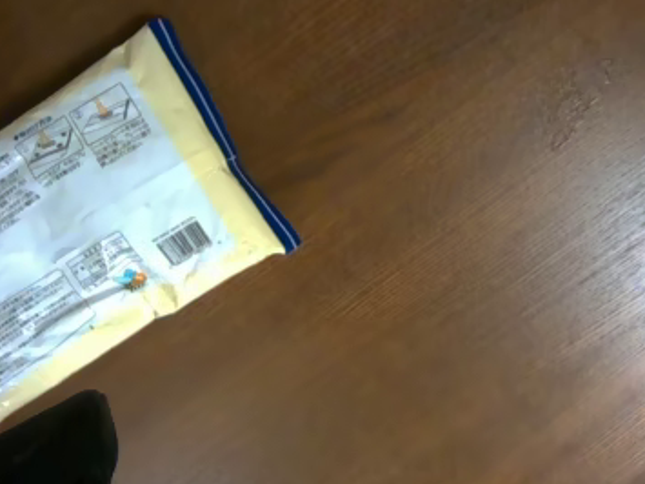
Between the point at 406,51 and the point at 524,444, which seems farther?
the point at 524,444

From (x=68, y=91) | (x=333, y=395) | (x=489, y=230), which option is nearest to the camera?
(x=68, y=91)

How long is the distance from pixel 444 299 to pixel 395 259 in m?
0.039

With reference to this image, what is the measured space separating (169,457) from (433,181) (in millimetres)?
237

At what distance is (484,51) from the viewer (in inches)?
12.41

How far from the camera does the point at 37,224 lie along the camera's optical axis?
31.9cm

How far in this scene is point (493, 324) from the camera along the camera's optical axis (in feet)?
1.170

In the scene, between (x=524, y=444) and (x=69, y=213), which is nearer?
(x=69, y=213)

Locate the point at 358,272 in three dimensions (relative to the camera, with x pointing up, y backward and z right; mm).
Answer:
(-18, -352, 23)

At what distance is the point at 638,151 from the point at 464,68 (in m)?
0.116

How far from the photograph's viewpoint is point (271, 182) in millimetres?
340

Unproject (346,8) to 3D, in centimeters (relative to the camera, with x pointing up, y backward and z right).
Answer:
(12.6, -31.3, 1.3)

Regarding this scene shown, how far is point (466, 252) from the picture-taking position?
346 millimetres

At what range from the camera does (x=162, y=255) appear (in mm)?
325

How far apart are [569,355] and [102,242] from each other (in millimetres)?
281

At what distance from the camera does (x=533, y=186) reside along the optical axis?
33.3 cm

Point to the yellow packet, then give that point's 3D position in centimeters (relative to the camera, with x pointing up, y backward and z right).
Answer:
(40,250), at (-0.4, -32.1, -14.2)

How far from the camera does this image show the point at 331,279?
35.4 centimetres
